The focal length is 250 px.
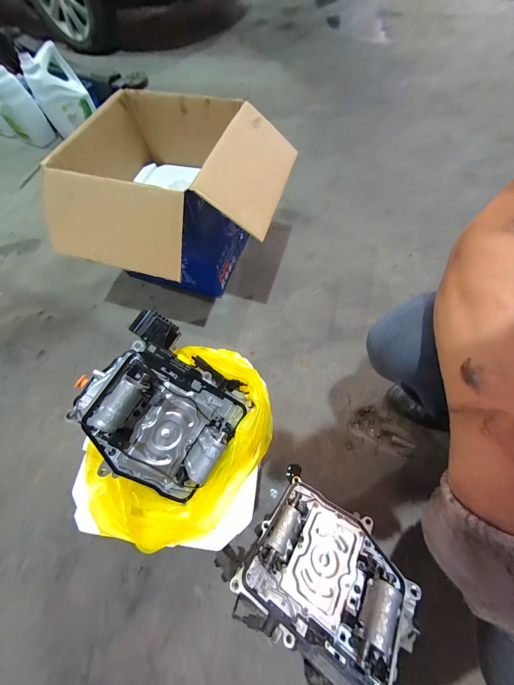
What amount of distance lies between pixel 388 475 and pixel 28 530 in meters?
0.82

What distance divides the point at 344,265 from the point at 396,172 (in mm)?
487

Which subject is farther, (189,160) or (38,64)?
(38,64)

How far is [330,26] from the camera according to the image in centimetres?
172.8

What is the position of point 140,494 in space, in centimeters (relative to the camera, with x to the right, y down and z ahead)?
(-19.0, 24.8, 41.0)

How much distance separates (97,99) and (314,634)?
84.14 inches

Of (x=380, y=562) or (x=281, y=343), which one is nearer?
(x=380, y=562)

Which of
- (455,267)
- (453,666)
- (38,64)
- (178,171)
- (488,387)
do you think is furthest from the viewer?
(38,64)

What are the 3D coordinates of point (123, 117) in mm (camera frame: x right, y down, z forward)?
(-379, -638, 711)

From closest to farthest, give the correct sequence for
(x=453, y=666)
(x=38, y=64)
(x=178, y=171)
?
(x=453, y=666), (x=178, y=171), (x=38, y=64)

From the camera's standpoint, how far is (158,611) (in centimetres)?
49.2

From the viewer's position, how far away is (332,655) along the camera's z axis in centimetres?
33.4

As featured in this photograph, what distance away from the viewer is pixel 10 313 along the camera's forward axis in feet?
2.72

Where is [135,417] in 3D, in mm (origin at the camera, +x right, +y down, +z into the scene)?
(-180, 112, 372)

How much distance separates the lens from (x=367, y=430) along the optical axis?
25.12 inches

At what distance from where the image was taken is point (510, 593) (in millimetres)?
163

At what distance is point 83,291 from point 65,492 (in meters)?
0.60

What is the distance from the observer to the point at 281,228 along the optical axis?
949 mm

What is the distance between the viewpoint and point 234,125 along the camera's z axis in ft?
1.94

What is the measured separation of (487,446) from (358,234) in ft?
2.82

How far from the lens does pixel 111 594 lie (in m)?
0.52

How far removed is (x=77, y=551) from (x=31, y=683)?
0.19 metres
